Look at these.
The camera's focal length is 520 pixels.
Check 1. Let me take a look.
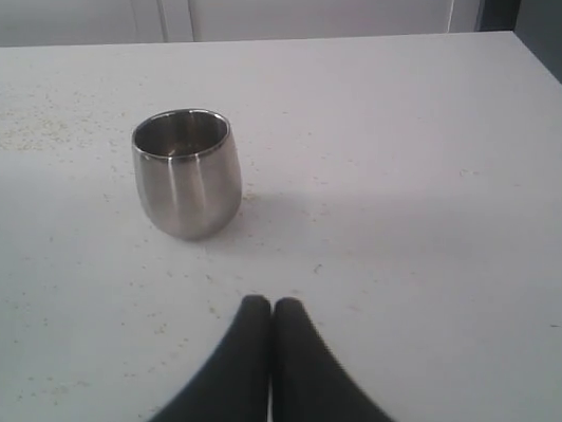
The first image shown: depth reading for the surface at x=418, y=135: 493 millimetres
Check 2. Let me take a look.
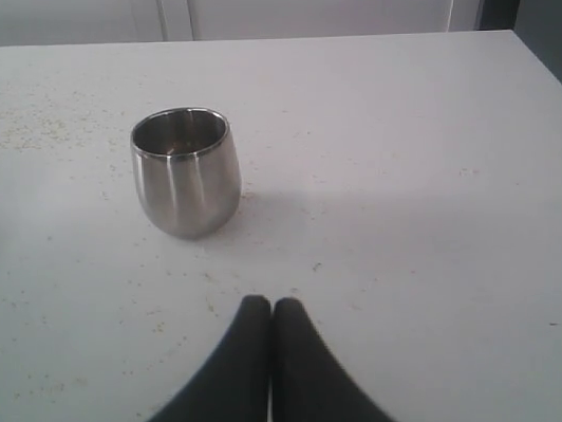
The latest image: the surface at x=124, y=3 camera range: 812 millimetres
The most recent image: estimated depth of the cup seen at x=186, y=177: 352 millimetres
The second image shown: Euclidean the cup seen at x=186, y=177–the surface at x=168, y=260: 65 millimetres
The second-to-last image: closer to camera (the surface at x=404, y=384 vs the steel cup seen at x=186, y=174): the surface at x=404, y=384
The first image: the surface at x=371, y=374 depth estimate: 297 millimetres
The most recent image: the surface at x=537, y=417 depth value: 271 millimetres
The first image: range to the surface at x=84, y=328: 333 millimetres
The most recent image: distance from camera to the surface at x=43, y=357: 316 millimetres
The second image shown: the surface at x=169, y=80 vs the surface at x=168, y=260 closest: the surface at x=168, y=260
